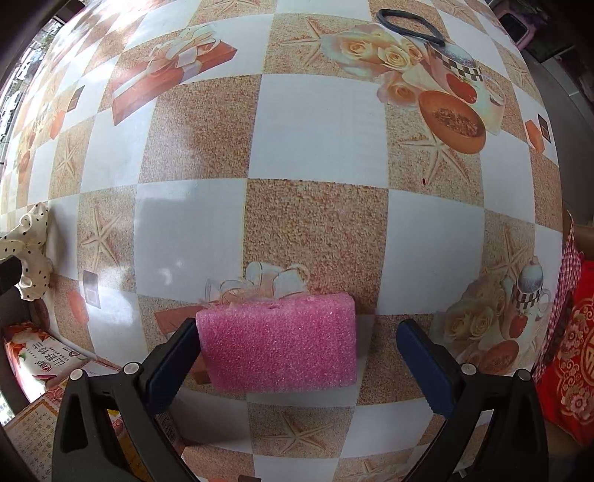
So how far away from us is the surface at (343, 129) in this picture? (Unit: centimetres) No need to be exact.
10cm
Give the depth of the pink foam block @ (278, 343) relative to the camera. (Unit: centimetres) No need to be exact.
9cm
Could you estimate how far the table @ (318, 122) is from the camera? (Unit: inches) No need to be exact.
4in
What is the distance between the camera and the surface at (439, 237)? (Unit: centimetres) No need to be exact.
10cm
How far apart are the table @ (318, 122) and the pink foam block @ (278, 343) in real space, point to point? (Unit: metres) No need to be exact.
0.10m
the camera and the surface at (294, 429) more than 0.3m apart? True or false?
false
